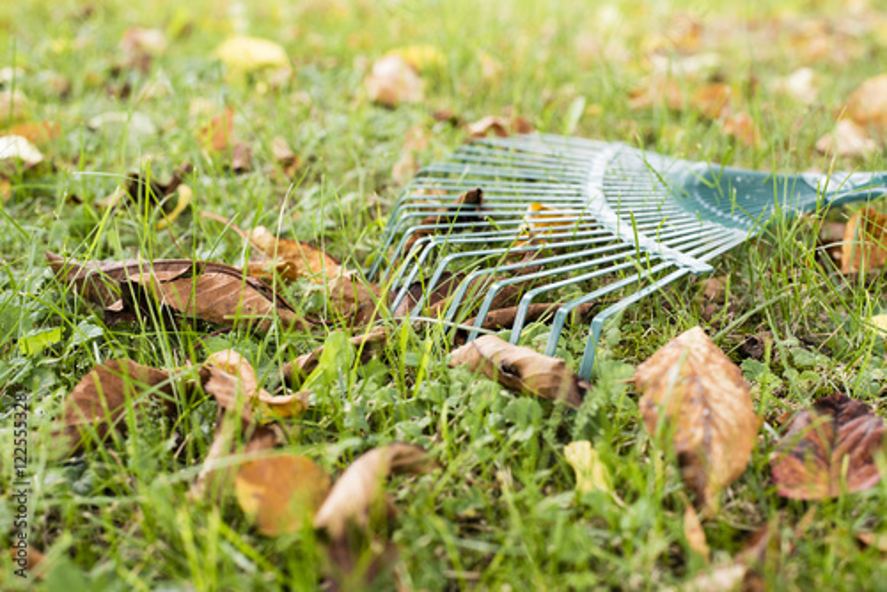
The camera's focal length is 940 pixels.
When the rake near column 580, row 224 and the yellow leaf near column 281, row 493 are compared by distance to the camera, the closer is the yellow leaf.
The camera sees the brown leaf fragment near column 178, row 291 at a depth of 57.7 cm.
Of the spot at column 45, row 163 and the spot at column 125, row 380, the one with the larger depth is the spot at column 45, row 163.
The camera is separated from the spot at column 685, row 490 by 47.0 cm.
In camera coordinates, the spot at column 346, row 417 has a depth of 51.1 cm.
